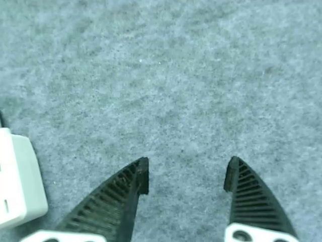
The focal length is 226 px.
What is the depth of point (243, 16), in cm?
14.2
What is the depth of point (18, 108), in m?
0.15
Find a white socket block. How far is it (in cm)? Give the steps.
Pixel: (15, 176)
Edge pixels: (23, 137), (23, 222)
Apparent span = 222 - 137 = 85 px
True span ≈ 4.9 cm
Distance from the camera = focal length · true span / apparent span = 226 · 4.9 / 85 = 13.0 cm
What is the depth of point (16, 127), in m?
0.14
